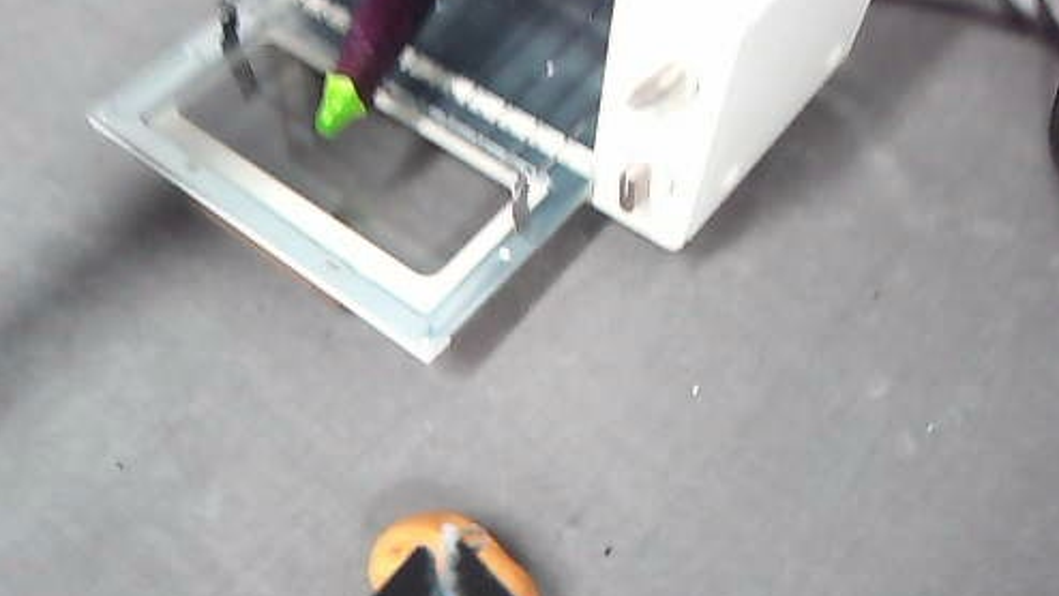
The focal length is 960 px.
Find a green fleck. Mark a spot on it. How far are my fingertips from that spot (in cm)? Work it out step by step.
Where the fingertips would meet: at (445, 568), depth: about 13.4 cm
Green fleck: at (339, 108), depth: about 55.9 cm
Ahead = object depth - fingertip depth = 55.9 - 13.4 = 42.5 cm
Right of the fingertips: about -6.1 cm
Down from the fingertips: about -18.4 cm
Distance = sqrt(ahead^2 + right^2 + down^2) = sqrt(42.5^2 + (-6.1)^2 + (-18.4)^2) = 46.7 cm
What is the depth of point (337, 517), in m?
0.542
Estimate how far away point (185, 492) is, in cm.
55.1
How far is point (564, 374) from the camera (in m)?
0.579
